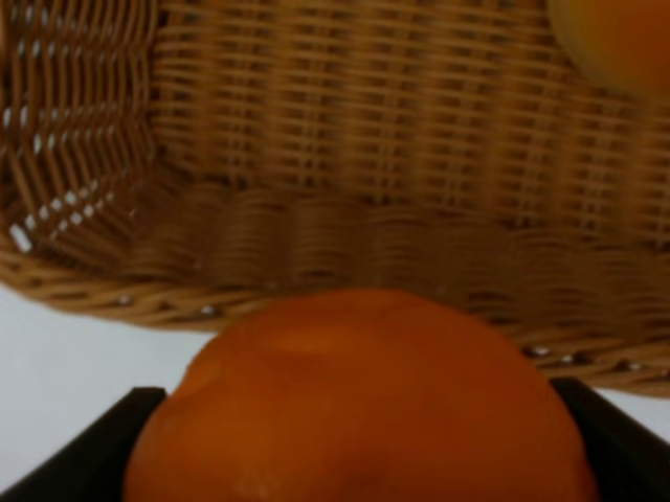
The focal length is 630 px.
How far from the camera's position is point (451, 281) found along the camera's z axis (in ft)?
0.594

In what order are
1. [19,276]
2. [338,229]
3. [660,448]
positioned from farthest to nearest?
[338,229]
[19,276]
[660,448]

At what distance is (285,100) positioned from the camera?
0.682 feet

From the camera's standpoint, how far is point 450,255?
0.636ft

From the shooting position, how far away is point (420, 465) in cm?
8.1

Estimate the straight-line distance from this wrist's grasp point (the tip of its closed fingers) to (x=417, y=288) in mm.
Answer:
63

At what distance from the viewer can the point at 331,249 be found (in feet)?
0.609

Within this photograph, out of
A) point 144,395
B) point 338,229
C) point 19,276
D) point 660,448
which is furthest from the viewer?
point 338,229

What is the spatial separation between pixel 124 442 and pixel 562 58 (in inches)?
6.85

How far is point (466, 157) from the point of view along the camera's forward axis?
0.211 m

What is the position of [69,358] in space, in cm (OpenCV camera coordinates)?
(-10.1, 3.9, 24.3)

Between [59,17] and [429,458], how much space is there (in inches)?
6.12

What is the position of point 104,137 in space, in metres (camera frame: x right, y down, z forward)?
(-0.070, -0.036, 0.194)

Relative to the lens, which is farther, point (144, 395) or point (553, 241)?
point (553, 241)

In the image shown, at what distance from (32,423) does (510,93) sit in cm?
21.4

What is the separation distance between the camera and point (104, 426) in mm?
102

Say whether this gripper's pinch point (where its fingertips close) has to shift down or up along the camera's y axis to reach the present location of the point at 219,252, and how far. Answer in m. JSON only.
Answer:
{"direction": "up", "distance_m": 0.031}

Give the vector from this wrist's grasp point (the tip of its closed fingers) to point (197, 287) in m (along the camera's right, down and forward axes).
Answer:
(-0.039, -0.023, 0.041)

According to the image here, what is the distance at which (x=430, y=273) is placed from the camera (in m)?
0.183

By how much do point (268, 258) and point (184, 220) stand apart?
0.106 ft

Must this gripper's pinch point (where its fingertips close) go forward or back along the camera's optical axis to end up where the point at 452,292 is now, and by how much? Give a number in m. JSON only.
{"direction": "forward", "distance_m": 0.057}

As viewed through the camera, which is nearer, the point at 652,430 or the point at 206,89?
the point at 652,430

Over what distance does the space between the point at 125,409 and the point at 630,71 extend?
158 mm

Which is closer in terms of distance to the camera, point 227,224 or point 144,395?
point 144,395

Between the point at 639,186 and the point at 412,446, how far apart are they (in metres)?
0.167

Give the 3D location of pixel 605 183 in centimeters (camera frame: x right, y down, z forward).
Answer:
(9.1, -2.4, 21.2)

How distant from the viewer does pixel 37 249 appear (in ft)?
0.532
